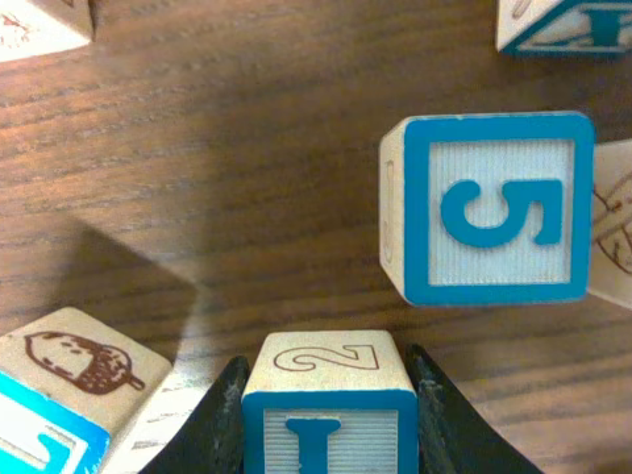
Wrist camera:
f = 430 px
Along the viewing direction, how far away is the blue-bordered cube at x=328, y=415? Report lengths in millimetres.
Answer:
72
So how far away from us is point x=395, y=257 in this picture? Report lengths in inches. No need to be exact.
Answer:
3
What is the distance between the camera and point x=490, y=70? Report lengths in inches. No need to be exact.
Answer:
4
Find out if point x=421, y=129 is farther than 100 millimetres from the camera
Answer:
no
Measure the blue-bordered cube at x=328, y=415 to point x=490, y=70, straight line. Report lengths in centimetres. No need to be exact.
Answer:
8
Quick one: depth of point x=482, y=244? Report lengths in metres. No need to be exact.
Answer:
0.07
